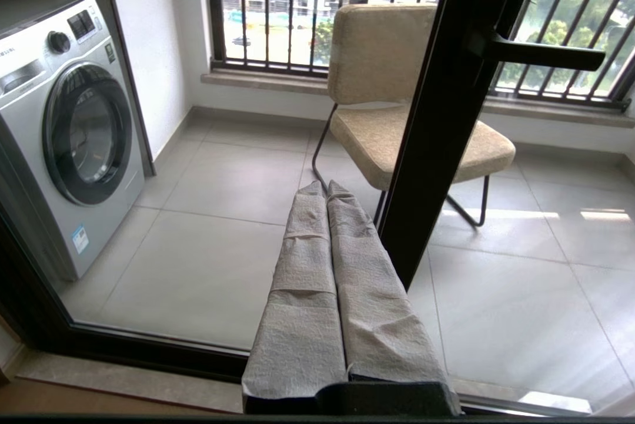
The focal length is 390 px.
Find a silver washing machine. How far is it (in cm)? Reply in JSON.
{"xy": [44, 69], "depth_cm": 106.3}
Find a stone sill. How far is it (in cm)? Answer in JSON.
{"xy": [222, 77], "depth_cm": 211.1}
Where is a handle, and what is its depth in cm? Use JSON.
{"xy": [488, 45], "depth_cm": 38.4}
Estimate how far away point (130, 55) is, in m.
1.509
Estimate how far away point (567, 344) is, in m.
1.328
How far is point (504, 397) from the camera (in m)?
1.195
